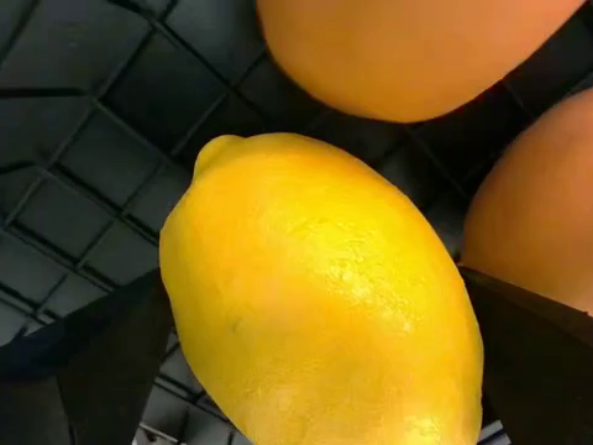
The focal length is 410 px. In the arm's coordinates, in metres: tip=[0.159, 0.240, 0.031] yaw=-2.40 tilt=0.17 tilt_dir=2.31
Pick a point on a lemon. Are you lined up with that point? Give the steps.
Lemon: at (315, 297)
Where the gripper would land: (327, 291)
Gap right in the image ≈ -0.006 m
Gap up in the image ≈ 0.022 m
Image right, in the arm's axes = (cos(yaw), sin(yaw)) = (cos(-2.40), sin(-2.40)) = (-0.737, -0.675)
Image up, in the arm's axes = (-sin(yaw), cos(yaw)) = (0.675, -0.737)
Move = gap right × image right + gap up × image up = -0.006 × (-0.737, -0.675) + 0.022 × (0.675, -0.737) = (0.019, -0.012) m
Target = tip + move = (0.159, 0.240) + (0.019, -0.012) = (0.178, 0.228) m
Length of the move = √(0.019² + (-0.012)²) = 0.022 m
Lined up (within 0.02 m)? 0.022 ≥ 0.02, so no
